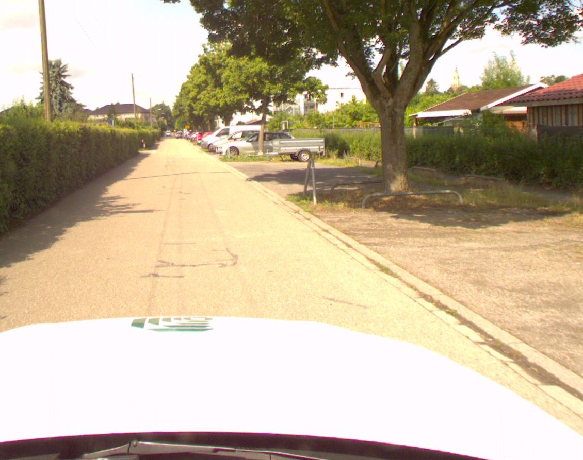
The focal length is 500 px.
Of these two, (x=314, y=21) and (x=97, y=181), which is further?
(x=97, y=181)

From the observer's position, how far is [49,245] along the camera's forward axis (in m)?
6.25

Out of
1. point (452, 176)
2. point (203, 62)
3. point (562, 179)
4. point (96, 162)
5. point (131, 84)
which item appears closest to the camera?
point (562, 179)

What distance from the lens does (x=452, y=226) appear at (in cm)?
840

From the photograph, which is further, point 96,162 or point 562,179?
point 96,162

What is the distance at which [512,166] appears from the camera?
1540cm

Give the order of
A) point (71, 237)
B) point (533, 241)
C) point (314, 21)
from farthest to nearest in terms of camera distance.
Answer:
1. point (314, 21)
2. point (533, 241)
3. point (71, 237)

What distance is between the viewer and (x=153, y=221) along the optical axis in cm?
813

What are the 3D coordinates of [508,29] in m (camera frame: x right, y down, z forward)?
(5.11, -4.89, 13.18)

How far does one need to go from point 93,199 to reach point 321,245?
5796 millimetres

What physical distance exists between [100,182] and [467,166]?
1134 cm

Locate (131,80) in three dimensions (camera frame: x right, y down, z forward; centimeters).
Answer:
(-1571, -1432, 4620)

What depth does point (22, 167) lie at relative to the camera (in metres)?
7.88

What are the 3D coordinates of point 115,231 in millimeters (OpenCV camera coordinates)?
(-2666, 71, 7316)

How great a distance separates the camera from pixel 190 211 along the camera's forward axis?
362 inches

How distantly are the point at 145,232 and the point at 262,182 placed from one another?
749cm

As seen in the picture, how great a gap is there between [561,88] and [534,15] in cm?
589

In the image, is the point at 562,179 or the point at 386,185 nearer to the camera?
the point at 386,185

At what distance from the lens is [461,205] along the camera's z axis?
10.3m

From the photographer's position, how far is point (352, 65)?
10.6m

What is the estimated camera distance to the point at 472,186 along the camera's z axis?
44.4 feet

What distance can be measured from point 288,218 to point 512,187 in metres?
6.15

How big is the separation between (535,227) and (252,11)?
7.27 metres
